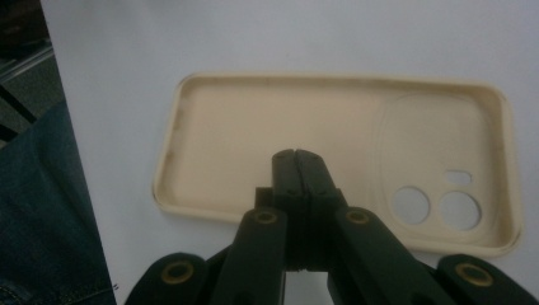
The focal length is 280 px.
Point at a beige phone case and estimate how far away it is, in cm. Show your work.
Location: (331, 153)
Edges: (165, 144), (515, 173)
Apparent size = sqrt((515 - 165)^2 + (173 - 144)^2) = 351 px
Actual size: about 17.3 cm
Distance from the camera = focal length * actual size / apparent size = 280 * 17.3 / 351 = 13.8 cm
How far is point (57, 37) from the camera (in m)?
0.202
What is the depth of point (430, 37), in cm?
15.3
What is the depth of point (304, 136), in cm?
14.8
